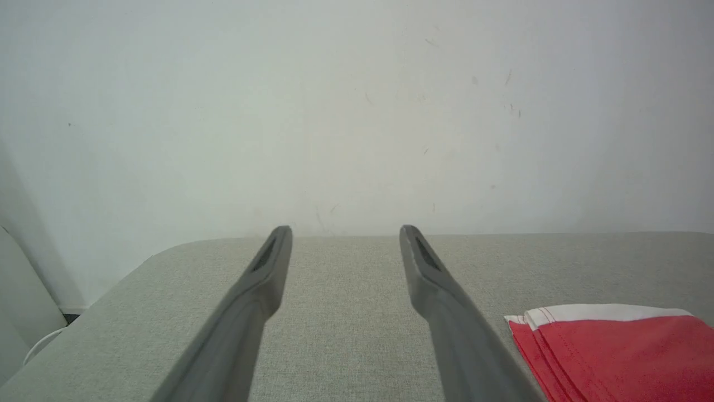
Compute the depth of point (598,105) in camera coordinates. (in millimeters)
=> about 514 millimetres
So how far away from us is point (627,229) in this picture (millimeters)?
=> about 621 millimetres
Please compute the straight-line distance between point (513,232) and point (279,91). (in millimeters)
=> about 603 millimetres
